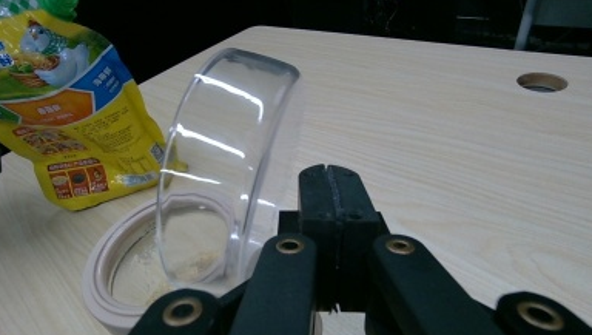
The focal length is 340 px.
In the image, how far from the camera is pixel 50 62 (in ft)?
0.82

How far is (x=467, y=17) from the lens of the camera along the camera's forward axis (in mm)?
1809

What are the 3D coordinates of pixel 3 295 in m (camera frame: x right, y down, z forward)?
(-0.242, 0.106, 0.276)

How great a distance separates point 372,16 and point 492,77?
5.365 feet

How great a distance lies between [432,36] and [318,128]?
1.66 m

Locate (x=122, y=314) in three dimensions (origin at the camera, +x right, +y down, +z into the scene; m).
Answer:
(-0.073, 0.062, 0.140)

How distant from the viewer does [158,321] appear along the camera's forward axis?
0.175ft

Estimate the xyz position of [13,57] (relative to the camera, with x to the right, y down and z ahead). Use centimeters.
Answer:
(-20.8, -8.1, 24.6)

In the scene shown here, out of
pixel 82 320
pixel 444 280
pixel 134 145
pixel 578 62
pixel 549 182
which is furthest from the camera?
pixel 578 62

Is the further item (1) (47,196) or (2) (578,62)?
(2) (578,62)

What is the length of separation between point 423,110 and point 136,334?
384mm

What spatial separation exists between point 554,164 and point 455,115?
10.7 centimetres

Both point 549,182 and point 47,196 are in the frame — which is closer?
point 549,182

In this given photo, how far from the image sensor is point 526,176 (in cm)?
28.3

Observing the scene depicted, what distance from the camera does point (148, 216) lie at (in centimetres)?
18.6

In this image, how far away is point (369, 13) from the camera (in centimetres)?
179.3

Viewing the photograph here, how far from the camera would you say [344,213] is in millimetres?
82

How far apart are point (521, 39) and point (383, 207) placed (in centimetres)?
162.1

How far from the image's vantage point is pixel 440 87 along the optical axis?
416 millimetres

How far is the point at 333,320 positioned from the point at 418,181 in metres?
0.15

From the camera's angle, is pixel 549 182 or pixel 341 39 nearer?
pixel 549 182

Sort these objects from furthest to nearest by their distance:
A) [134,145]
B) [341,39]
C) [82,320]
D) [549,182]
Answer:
[341,39] → [134,145] → [549,182] → [82,320]

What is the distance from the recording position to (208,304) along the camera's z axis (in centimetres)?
5.7
